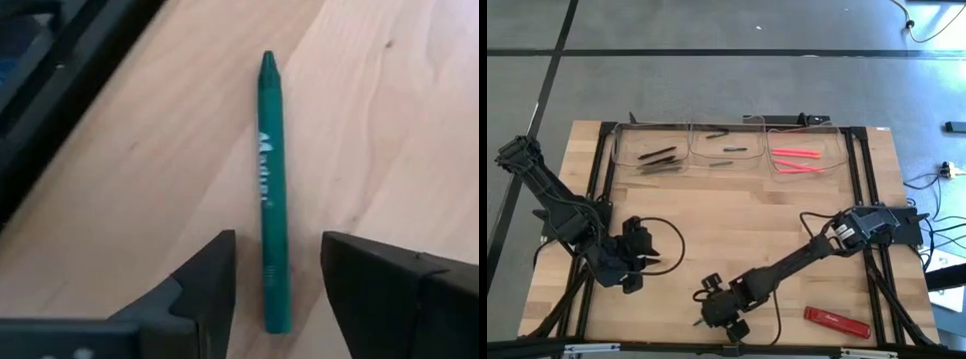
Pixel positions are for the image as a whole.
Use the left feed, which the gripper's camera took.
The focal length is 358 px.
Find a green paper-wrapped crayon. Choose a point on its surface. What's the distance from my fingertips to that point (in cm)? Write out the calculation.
Where the fingertips would meet: at (280, 255), depth ≈ 10.9 cm
Green paper-wrapped crayon: at (271, 206), depth ≈ 10.4 cm
Ahead = object depth - fingertip depth = 10.4 - 10.9 = -0.5 cm
Right of the fingertips ≈ -0.3 cm
Down from the fingertips ≈ -1.5 cm
Distance = √(ahead² + right² + down²) = √((-0.5)² + (-0.3)² + (-1.5)²) = 1.6 cm
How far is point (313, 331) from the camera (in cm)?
10.7
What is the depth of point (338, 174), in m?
0.116
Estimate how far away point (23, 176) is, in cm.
11.2
